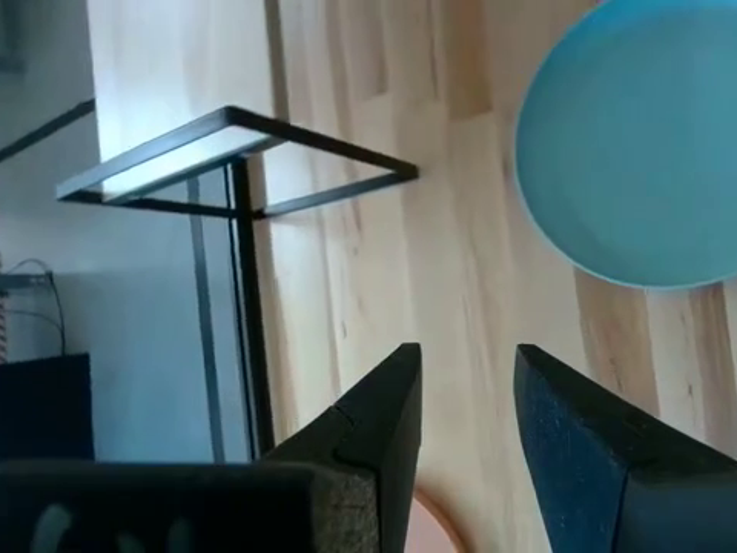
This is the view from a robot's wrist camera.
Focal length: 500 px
What translation, sideways and vertical only, points the jaws at the pale blue-green plate near column 693, row 117?
Options: 15.1 cm right; 4.6 cm up | 15.1 cm right; 4.6 cm down | 15.1 cm left; 4.6 cm up | 15.1 cm left; 4.6 cm down
-> 15.1 cm right; 4.6 cm up
Is the pale blue-green plate near column 693, row 117 beyond where the jaws end up after a 10 cm advance along their pointing direction?
Options: No | Yes
-> Yes
